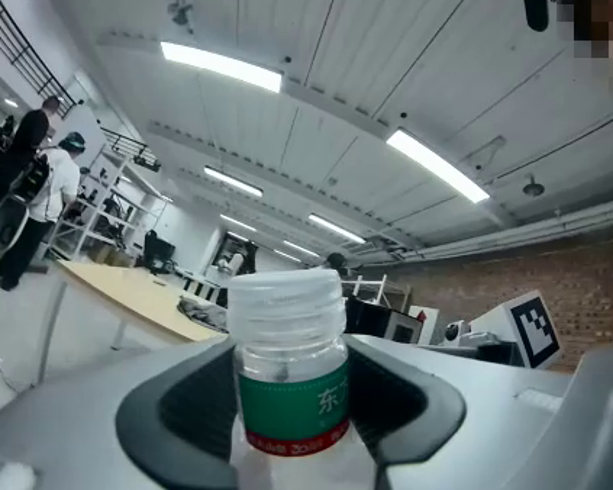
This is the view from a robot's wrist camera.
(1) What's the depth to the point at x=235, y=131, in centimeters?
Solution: Estimated at 287.0 centimeters.
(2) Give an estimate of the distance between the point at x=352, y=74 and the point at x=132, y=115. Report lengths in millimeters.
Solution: About 3613 millimeters.
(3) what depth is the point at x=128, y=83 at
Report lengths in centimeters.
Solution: Around 217.2 centimeters.
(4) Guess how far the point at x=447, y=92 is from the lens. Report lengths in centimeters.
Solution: The camera is 139.5 centimeters from the point at x=447, y=92.
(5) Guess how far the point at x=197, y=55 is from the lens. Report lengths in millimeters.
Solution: That's 1312 millimeters.
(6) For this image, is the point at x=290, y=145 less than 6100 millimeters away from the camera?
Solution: Yes
